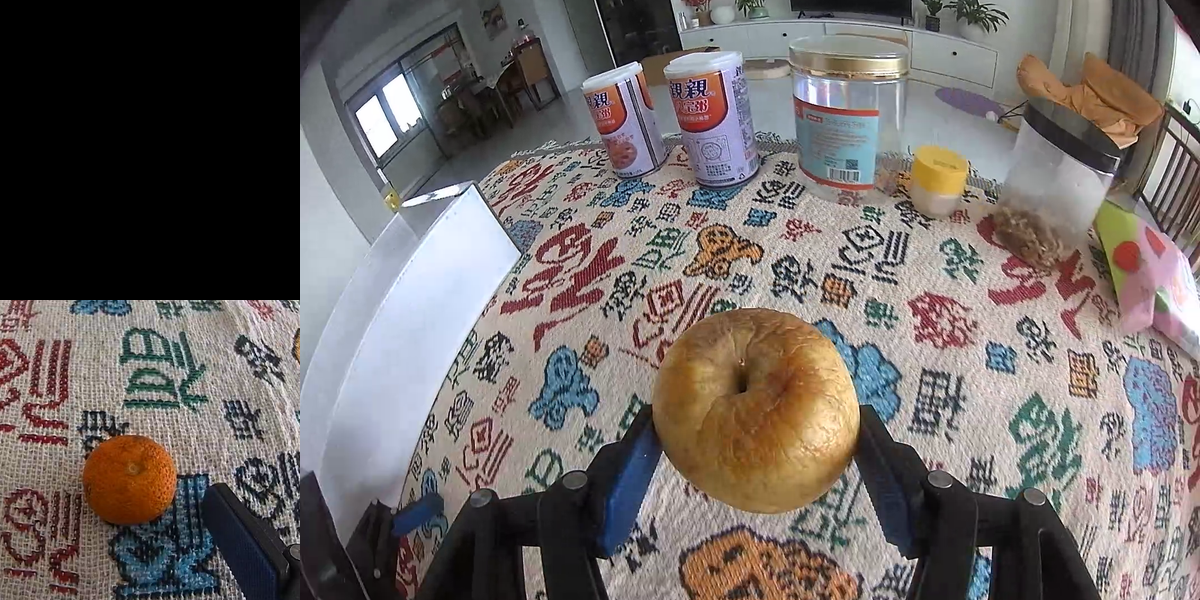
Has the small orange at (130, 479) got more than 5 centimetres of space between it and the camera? Yep
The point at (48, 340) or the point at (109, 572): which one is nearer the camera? The point at (109, 572)
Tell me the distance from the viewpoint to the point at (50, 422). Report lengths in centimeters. Approx. 12.2 centimetres
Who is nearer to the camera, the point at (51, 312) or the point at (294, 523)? The point at (294, 523)
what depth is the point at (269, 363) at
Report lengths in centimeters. Approx. 16.9 centimetres
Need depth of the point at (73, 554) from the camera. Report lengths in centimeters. Approx. 10.1 centimetres
